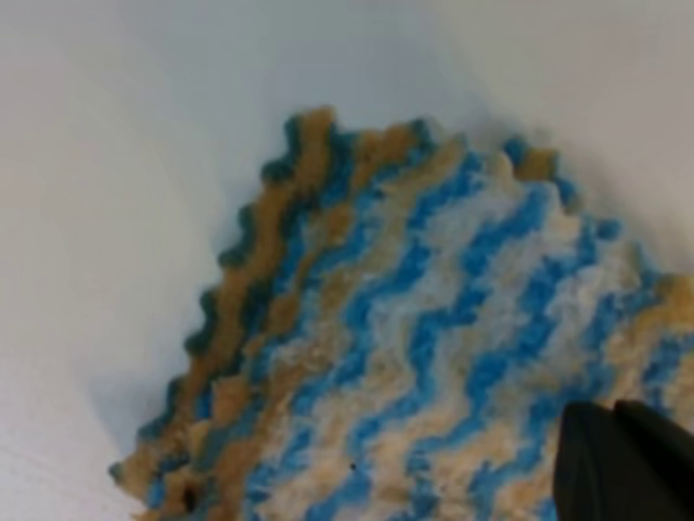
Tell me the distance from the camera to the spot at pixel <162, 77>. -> About 131 mm.
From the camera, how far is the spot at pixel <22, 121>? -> About 133 mm.
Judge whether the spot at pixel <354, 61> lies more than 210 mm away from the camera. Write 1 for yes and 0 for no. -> 0
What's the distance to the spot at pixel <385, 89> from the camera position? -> About 130 mm.
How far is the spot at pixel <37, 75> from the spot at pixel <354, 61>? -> About 63 mm.
